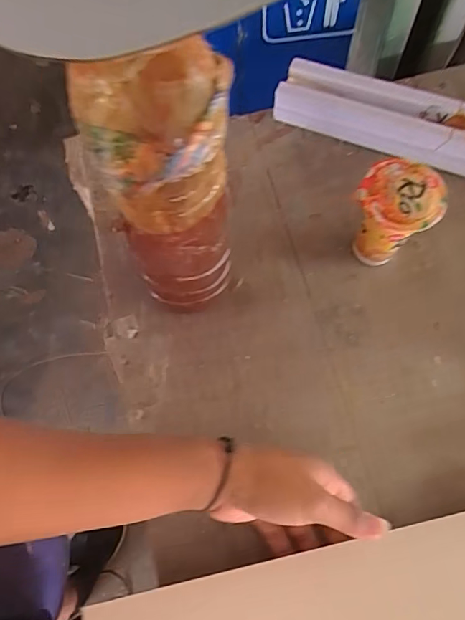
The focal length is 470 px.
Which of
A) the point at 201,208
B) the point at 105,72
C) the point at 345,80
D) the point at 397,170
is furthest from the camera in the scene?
the point at 345,80

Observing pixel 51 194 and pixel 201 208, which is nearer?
pixel 201 208

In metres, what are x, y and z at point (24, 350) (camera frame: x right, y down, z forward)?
(-0.595, 0.117, 1.349)

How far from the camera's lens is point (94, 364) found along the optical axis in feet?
4.351

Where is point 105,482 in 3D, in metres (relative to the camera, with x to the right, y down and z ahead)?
(-0.082, 0.112, 0.296)

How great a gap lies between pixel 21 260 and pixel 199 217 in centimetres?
128.7

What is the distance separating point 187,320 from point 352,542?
249mm

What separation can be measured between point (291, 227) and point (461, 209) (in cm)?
18.1

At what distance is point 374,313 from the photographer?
465mm

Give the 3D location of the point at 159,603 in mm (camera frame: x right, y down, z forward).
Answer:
(-55, 221, 338)

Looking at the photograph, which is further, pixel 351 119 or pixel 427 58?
pixel 427 58

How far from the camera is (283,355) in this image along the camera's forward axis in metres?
0.446

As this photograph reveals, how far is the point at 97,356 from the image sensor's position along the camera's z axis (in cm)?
132.5

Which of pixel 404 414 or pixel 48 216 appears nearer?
pixel 404 414

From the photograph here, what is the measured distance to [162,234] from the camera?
0.323 m

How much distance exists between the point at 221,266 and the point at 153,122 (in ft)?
0.565

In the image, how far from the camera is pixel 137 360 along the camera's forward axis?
44.9 centimetres

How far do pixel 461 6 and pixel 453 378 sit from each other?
0.437 metres

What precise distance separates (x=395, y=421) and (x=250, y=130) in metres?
0.364

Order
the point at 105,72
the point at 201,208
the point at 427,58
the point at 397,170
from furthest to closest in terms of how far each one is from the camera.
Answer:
the point at 427,58 > the point at 397,170 > the point at 201,208 > the point at 105,72

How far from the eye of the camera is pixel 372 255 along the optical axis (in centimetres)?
45.4

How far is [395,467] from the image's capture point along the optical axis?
40.3 cm

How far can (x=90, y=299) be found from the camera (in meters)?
1.390
